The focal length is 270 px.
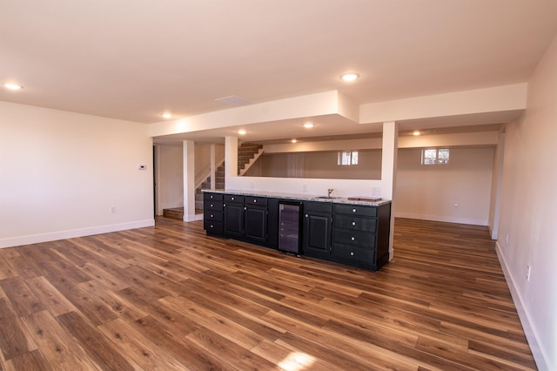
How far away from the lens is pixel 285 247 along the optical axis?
4.36 meters

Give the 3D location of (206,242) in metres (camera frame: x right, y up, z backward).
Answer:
(-1.30, -1.03, -4.94)

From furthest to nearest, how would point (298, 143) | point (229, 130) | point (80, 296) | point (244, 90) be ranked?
point (298, 143)
point (229, 130)
point (244, 90)
point (80, 296)

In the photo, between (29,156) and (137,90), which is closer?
(137,90)

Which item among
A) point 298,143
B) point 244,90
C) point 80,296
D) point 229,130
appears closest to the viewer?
point 80,296

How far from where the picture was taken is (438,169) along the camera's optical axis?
7.30 metres

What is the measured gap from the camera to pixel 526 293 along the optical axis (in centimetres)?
243

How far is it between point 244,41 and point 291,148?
5.98 metres

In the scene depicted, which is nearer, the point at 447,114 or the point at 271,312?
the point at 271,312

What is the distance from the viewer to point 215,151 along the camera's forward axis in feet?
28.3

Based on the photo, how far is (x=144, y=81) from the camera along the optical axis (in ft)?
10.4

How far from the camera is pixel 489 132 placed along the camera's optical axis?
19.0 ft

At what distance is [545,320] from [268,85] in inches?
126

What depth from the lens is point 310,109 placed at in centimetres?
361

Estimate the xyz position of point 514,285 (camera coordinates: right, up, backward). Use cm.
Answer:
(253, -107, -292)

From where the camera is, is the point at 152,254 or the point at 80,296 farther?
the point at 152,254

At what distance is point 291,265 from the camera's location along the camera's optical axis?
3.85m

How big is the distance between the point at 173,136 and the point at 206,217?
1985 mm

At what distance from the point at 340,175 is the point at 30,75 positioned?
24.5 ft

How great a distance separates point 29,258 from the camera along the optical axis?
3.94 metres

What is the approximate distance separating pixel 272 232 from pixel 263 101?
6.81 feet

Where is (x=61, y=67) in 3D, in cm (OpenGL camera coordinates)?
(-221, 120, -279)

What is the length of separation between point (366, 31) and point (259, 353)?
2464 mm
